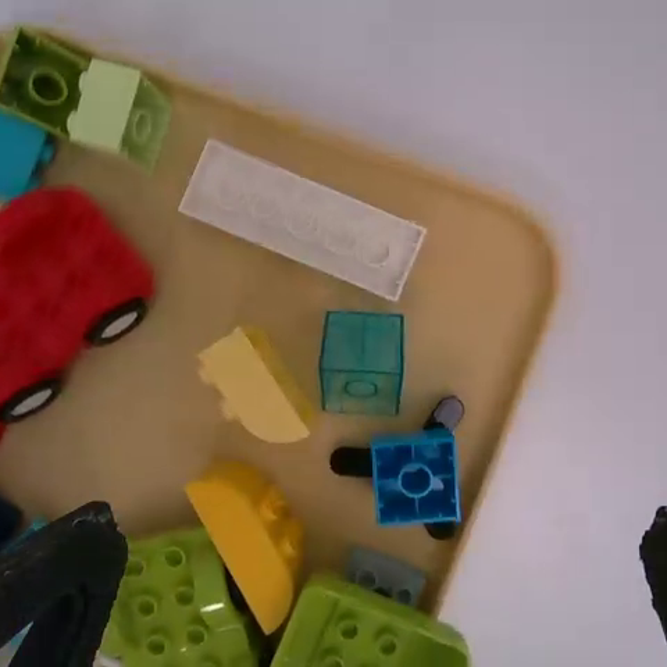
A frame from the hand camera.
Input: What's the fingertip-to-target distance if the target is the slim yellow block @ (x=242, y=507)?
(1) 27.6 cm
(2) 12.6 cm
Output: 2
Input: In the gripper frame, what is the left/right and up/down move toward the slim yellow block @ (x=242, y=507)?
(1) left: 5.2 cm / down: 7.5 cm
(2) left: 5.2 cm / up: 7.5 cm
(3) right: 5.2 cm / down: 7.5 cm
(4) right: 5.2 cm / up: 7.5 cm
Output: 1
